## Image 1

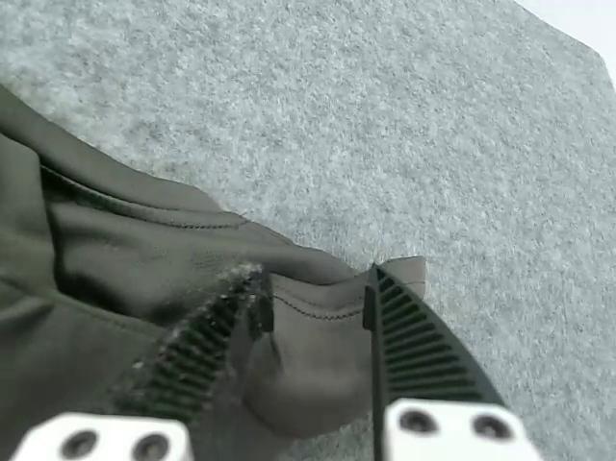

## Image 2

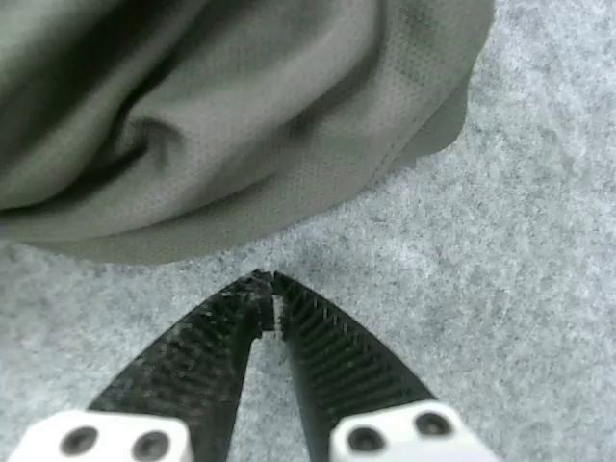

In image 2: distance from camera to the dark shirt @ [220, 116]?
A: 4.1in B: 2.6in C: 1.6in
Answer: A
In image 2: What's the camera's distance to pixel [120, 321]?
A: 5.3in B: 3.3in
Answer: A
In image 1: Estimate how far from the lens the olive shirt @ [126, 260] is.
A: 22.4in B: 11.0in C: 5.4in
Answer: C
